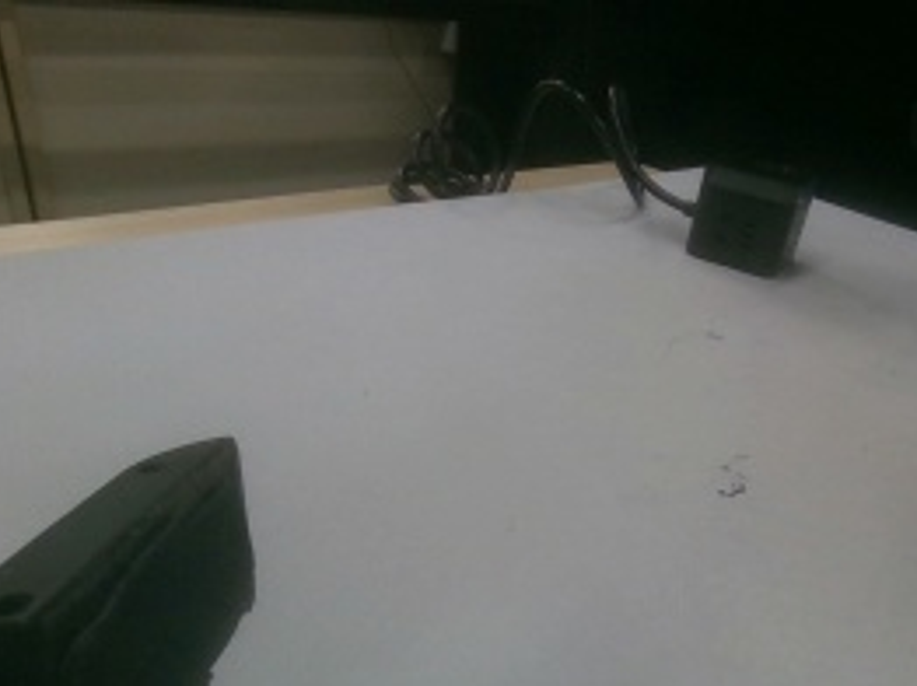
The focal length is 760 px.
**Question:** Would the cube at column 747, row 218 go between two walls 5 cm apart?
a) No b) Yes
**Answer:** a

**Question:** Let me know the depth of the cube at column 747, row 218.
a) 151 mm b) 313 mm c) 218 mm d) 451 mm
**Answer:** d

